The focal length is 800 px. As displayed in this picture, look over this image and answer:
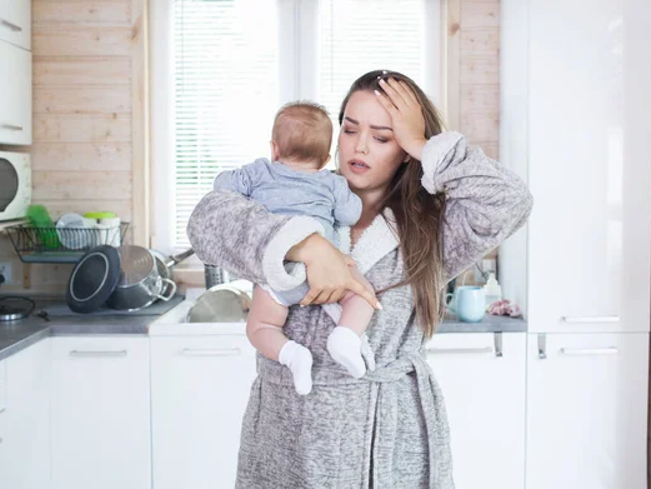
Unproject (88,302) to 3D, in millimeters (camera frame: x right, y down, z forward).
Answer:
(-828, 200, 2800)

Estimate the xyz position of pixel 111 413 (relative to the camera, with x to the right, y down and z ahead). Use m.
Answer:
(-0.71, 0.56, 2.68)

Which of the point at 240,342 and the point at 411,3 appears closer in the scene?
the point at 240,342

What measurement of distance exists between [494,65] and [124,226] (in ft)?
5.28

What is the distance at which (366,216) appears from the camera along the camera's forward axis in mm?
1581

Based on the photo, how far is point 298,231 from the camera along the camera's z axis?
1305 mm

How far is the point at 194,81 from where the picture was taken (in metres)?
3.26

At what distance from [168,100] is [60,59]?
1.46ft

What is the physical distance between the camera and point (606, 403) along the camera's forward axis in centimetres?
274

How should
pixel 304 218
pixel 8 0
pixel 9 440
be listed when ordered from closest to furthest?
pixel 304 218 → pixel 9 440 → pixel 8 0

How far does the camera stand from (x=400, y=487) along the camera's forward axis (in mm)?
1433

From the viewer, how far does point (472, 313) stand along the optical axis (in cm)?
275

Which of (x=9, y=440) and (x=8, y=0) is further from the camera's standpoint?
(x=8, y=0)

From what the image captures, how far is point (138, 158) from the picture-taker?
10.5 ft

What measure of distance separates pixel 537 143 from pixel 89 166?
5.74 feet

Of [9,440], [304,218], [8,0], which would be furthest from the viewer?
[8,0]

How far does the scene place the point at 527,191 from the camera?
141 centimetres

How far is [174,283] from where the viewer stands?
3154mm

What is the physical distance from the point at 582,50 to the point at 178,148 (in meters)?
1.61

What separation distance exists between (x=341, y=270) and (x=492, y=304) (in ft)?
5.53

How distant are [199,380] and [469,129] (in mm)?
1432

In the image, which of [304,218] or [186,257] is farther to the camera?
[186,257]

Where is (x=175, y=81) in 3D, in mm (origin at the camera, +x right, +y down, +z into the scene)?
(-611, -662, 3269)
